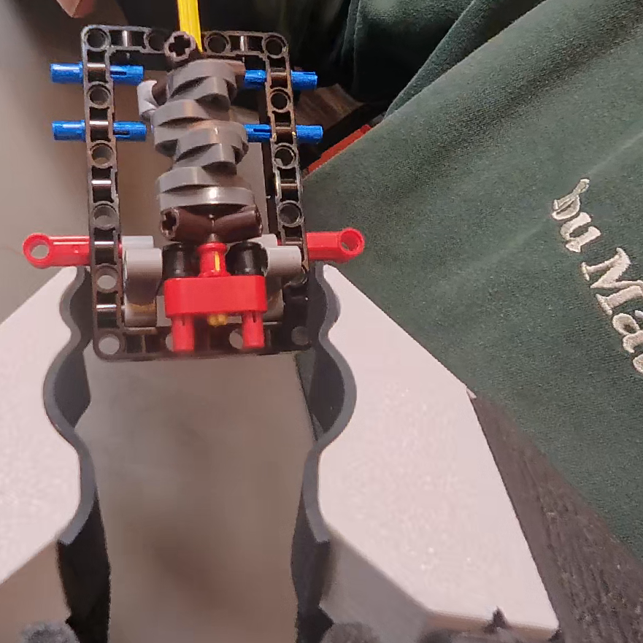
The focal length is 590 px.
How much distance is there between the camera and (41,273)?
0.622ft

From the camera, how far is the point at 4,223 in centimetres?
18.3

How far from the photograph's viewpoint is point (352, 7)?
15.88 inches

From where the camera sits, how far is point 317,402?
114 millimetres

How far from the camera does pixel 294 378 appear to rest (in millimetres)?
310

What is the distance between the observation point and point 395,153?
319 mm

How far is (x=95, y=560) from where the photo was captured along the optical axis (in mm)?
70

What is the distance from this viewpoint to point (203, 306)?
12.7cm

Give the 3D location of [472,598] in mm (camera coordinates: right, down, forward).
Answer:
(15, 30, 69)

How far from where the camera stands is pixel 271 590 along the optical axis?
23.1 cm
